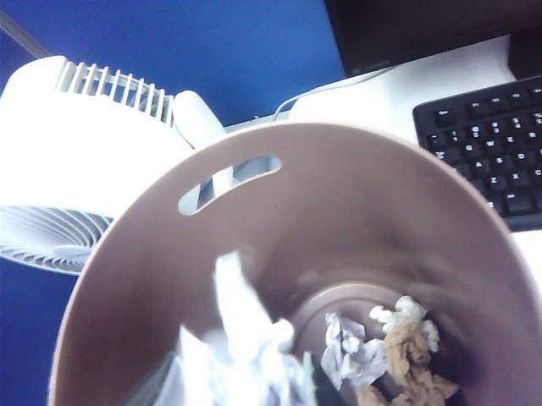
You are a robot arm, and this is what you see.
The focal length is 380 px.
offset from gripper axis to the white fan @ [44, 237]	left by 19.3 centimetres, down by 10.7 centimetres
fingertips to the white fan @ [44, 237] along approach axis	21.0 centimetres
